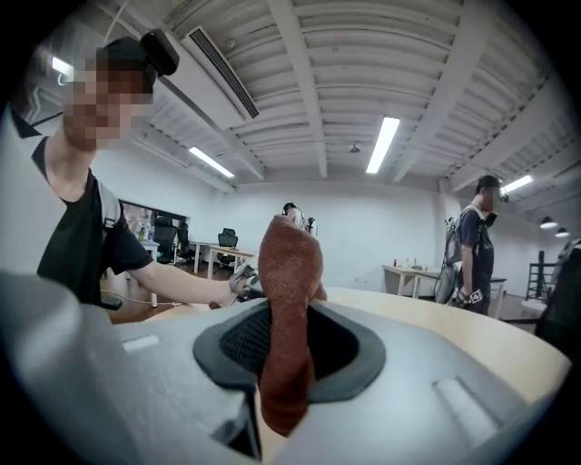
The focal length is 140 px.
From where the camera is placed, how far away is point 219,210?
14.362 ft

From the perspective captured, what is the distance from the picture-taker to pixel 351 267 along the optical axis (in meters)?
2.952

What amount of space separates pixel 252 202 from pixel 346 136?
9.791ft

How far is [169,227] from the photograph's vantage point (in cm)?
218.2

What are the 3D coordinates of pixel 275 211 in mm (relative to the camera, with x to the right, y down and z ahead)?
(-429, -580, 3715)

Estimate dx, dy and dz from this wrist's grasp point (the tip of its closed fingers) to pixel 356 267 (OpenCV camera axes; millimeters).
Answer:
(1498, 753, 2813)

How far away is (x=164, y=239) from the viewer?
2.150m

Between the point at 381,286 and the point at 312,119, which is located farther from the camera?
the point at 381,286

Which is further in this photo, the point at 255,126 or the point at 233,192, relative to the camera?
the point at 233,192

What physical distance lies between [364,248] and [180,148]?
515.3 centimetres

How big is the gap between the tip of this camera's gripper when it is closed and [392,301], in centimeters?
66.3

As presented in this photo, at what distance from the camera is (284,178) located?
3746 millimetres

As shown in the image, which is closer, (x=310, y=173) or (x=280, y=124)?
(x=280, y=124)

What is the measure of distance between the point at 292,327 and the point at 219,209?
5040 mm

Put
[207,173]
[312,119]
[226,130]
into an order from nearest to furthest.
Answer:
[312,119], [226,130], [207,173]

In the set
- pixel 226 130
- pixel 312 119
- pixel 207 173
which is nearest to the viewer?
pixel 312 119

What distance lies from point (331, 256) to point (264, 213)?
2.135 metres

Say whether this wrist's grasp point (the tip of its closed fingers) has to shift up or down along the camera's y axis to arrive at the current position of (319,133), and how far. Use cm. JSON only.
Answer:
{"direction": "up", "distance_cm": 173.2}

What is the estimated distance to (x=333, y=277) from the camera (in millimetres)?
3049

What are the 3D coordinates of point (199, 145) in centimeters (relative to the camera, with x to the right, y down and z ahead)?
(-230.9, -217.7, 272.8)

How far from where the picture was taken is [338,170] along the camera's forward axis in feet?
10.825

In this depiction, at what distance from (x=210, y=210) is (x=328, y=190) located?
3.997m

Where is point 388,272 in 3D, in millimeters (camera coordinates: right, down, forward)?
(2229, 926, 2673)

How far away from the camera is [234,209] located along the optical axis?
163.98 inches

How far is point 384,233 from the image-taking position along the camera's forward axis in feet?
9.220

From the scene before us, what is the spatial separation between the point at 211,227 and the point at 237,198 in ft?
4.642

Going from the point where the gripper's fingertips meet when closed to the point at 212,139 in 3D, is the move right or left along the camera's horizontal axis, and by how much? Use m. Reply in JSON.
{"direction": "left", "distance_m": 1.780}
